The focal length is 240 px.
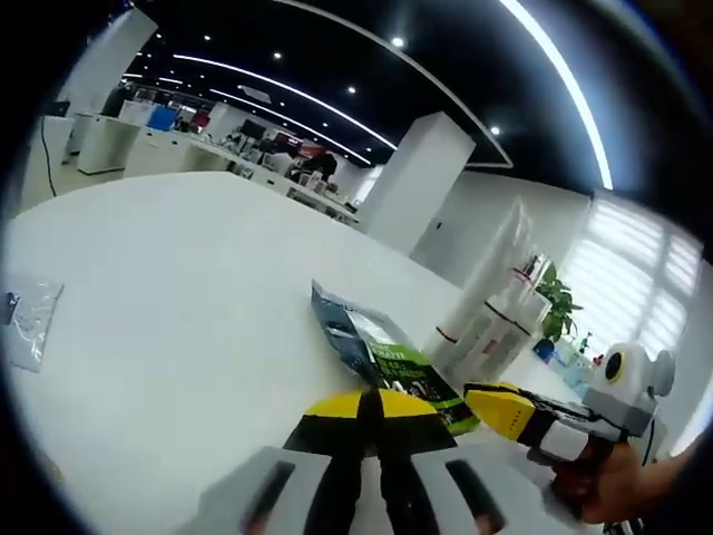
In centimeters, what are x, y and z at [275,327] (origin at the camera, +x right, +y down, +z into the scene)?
(-6.1, 3.0, 14.9)

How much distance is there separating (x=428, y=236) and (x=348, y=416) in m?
3.872

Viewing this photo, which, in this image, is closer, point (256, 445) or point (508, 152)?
point (256, 445)

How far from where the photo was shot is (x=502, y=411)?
111mm

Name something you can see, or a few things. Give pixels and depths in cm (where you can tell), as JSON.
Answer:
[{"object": "potted plant", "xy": [557, 301], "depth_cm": 75.4}, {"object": "clear plastic packet", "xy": [28, 318]}, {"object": "white pillar", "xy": [418, 184], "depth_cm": 259.8}, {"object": "sachets", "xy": [384, 357]}]

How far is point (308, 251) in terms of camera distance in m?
0.344

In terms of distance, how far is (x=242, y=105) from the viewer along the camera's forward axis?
3819 millimetres

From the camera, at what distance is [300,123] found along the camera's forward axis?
442.1 centimetres

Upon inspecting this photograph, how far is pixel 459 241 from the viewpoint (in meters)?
3.147

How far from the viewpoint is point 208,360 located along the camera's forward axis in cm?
9.2

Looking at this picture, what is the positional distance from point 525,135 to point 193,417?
3236 mm

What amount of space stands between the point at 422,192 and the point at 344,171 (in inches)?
116.18

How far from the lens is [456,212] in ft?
11.116

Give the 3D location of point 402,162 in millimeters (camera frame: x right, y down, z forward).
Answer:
(446, -1474, 2617)

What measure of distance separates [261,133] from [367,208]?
3.036 m

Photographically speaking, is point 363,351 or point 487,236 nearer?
point 363,351

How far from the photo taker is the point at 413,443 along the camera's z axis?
0.064 metres

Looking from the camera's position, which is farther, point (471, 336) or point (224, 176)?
point (224, 176)
